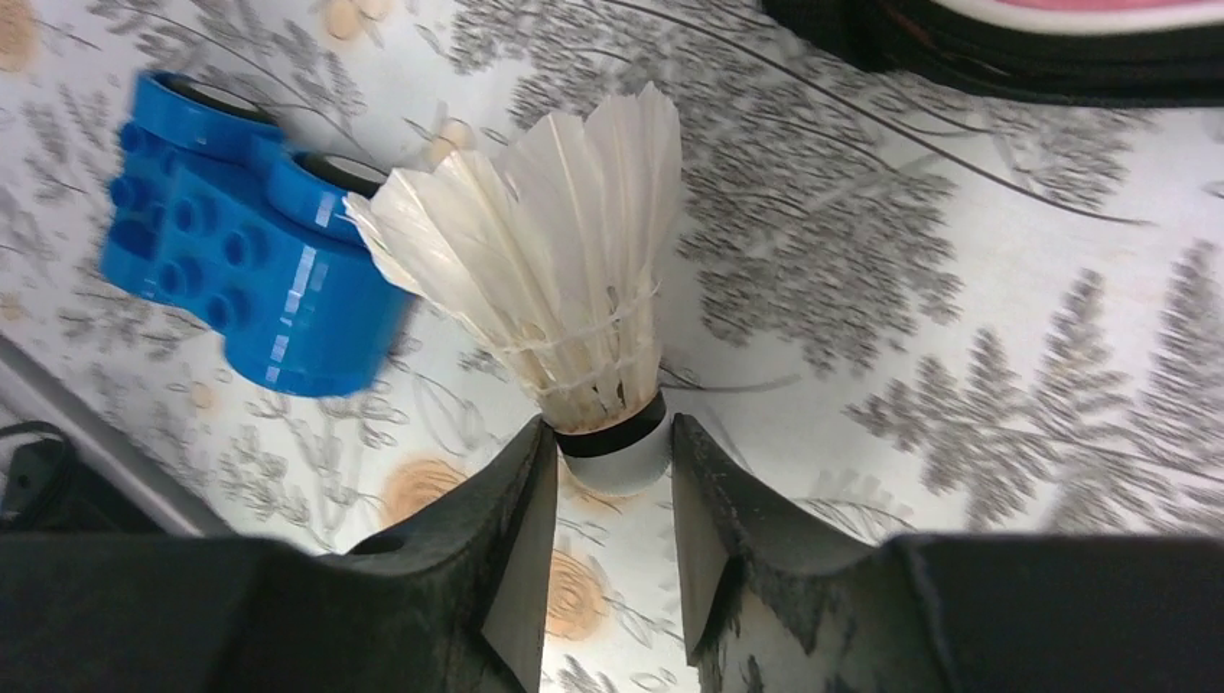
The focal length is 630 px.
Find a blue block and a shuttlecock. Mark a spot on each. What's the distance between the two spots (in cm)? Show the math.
Blue block: pixel (269, 270), depth ~ 14.0 cm
Shuttlecock: pixel (520, 237), depth ~ 11.2 cm
Difference in the image plane ~ 6.2 cm
Depth difference = 14.0 - 11.2 = 2.8 cm
Total distance = sqrt(difference in the image plane**2 + depth difference**2) = sqrt(6.2**2 + 2.8**2) = 6.8 cm
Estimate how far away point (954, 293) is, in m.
0.130
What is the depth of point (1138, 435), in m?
0.123
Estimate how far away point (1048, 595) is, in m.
0.032
